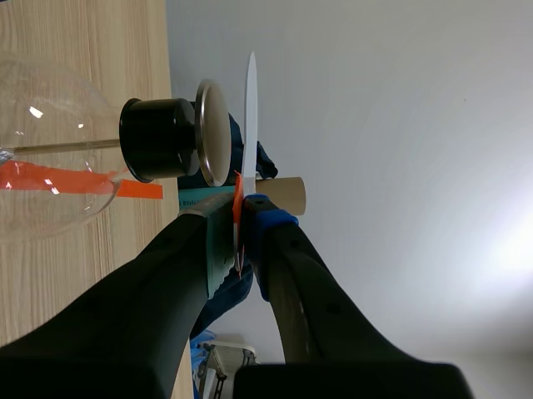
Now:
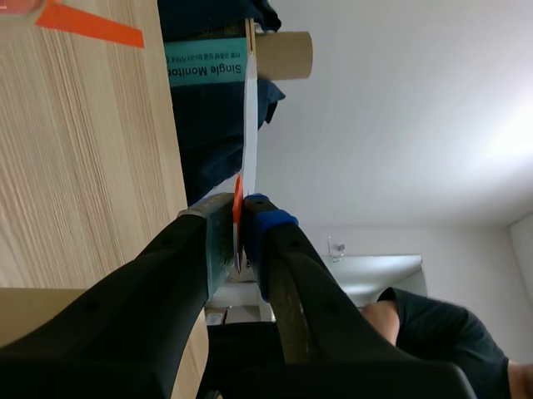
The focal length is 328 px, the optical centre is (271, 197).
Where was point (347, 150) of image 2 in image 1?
[348, 273]
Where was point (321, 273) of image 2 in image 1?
on the gripper
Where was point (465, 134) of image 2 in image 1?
[461, 253]
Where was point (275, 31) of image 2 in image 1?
[272, 177]
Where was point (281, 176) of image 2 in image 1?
hidden
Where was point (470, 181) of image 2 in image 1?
[477, 300]
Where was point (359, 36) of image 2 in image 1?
[347, 173]
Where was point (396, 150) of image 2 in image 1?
[396, 272]
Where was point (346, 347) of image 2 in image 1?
on the gripper
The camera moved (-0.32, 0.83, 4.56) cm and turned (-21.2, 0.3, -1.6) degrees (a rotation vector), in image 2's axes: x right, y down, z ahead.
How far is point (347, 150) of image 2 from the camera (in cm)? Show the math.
Same point in image 1: (348, 273)
Lens distortion: small
Without the rotation = (348, 273) rotated by (21.2, -0.3, 1.6) degrees = (344, 152)
Disparity in x = 344 - 347 = -3 px, too small to triangulate
Depth ≈ 160.6 cm
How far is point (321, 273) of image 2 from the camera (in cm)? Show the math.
Same point in image 1: it moves with the camera, so can't triangulate
Depth ≈ 7.7 cm
